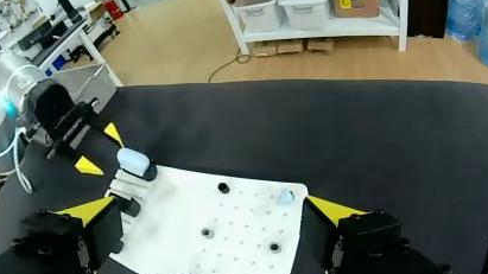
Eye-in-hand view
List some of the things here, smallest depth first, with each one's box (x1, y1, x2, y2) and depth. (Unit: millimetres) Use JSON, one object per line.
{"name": "light blue plastic piece", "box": [277, 189, 294, 205], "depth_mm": 255}
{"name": "light blue plastic piece", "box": [116, 148, 151, 177], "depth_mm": 322}
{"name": "white metal shelf", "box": [242, 1, 400, 43], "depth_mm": 1273}

